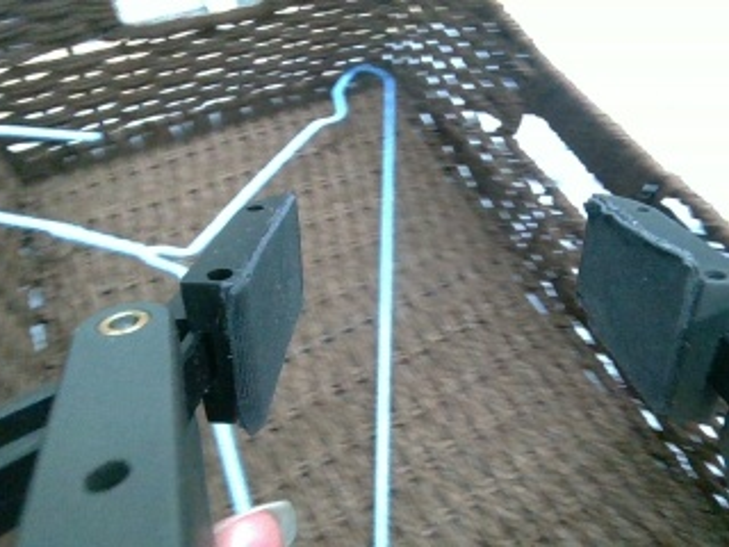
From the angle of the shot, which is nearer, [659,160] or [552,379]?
[659,160]

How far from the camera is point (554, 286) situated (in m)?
0.268

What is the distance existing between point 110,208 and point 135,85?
75 mm

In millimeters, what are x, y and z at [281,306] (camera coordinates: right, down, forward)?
(-16, 7, 101)

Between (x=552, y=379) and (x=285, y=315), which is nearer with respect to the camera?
(x=285, y=315)

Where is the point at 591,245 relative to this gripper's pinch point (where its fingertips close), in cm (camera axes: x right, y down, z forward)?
(3.7, -0.2, 0.2)

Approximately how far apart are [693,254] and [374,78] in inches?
12.81

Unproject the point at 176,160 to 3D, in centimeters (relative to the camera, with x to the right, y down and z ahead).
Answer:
(-11.6, -7.0, 31.9)

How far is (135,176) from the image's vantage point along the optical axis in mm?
311

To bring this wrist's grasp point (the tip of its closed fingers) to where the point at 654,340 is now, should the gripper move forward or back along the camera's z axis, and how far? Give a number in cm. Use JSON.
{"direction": "back", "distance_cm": 2.1}

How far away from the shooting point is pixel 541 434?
0.238 metres

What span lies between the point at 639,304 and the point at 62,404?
0.305 ft

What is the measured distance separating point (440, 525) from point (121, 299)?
193 millimetres

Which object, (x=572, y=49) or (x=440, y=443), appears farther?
(x=572, y=49)

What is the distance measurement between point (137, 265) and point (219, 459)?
0.116 m

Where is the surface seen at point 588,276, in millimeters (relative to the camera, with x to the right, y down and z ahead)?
(52, 1, 110)

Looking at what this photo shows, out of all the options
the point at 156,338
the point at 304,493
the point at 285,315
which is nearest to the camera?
the point at 156,338

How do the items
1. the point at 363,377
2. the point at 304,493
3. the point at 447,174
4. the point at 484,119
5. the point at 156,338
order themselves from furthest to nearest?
the point at 447,174, the point at 484,119, the point at 363,377, the point at 304,493, the point at 156,338

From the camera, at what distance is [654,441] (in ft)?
0.772

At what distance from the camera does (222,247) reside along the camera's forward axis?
0.089 metres

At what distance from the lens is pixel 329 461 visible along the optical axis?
22.9 centimetres

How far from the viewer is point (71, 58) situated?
278mm

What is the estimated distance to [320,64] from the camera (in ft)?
1.155

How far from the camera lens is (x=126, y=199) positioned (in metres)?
0.302

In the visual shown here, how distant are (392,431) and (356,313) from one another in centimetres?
6.6

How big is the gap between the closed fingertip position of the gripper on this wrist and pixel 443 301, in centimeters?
17.3

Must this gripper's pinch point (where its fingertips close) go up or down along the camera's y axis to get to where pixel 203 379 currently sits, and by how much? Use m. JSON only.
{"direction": "down", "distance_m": 0.022}
